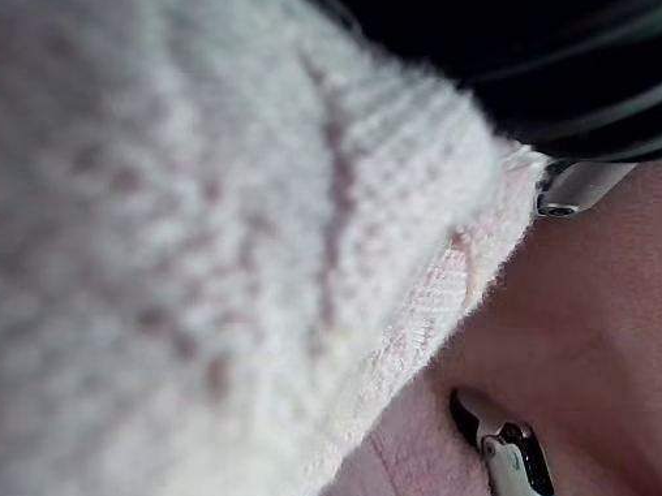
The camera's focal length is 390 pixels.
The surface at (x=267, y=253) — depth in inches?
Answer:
1.7 inches.
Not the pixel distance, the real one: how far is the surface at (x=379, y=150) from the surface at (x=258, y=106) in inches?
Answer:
0.6 inches.
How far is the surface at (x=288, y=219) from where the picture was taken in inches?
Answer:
1.7 inches.
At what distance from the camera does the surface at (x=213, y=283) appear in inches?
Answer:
1.5 inches.
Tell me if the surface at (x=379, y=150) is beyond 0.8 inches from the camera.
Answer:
Yes.
